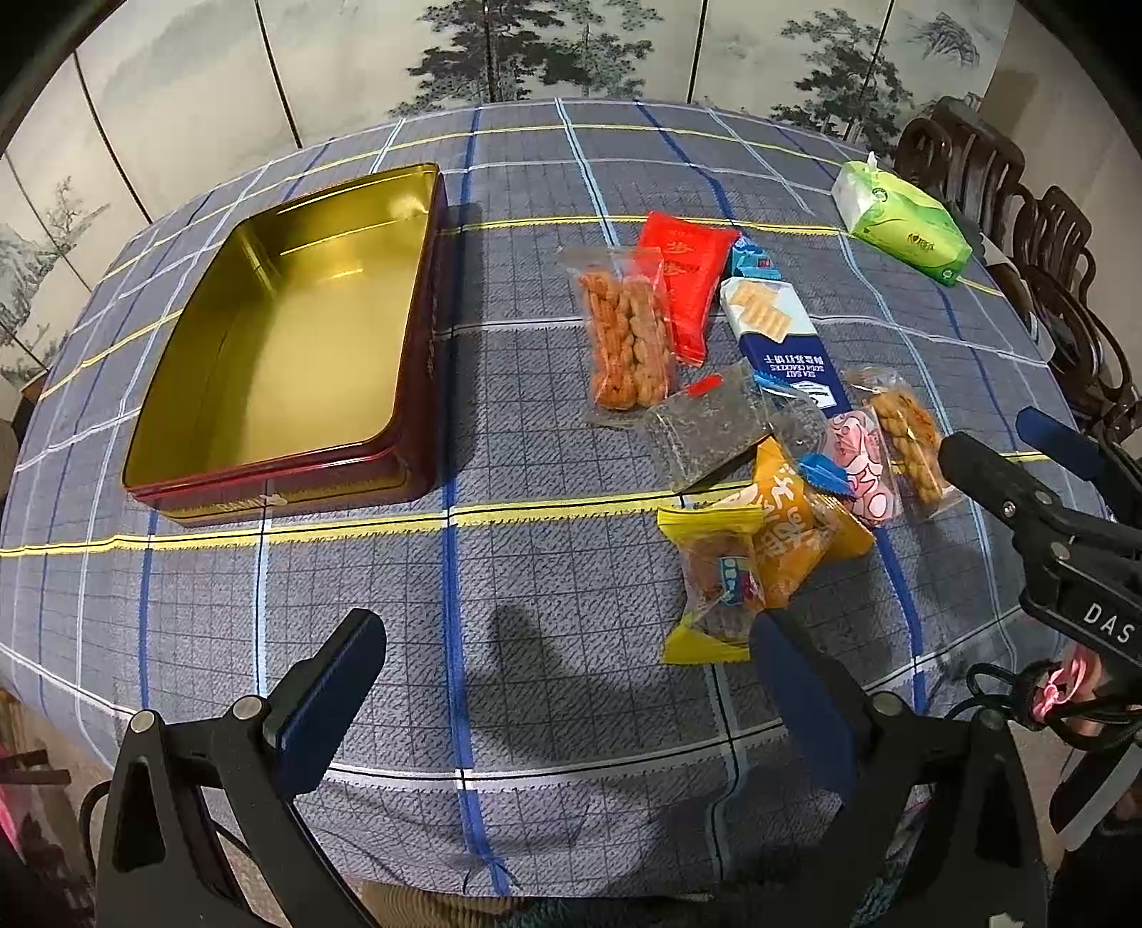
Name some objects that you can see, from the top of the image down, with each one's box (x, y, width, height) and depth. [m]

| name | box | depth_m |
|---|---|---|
| red snack packet | [638, 212, 101, 154] | 0.228 |
| small blue packet | [730, 235, 52, 46] | 0.235 |
| clear bag of peanuts | [558, 248, 117, 177] | 0.206 |
| blue cracker package | [719, 277, 130, 139] | 0.218 |
| clear bag of peanuts | [843, 365, 119, 150] | 0.187 |
| pink snack packet | [824, 408, 78, 120] | 0.160 |
| yellow snack package | [713, 438, 161, 169] | 0.156 |
| small blue packet | [796, 453, 59, 45] | 0.156 |
| yellow snack package | [657, 506, 110, 159] | 0.143 |

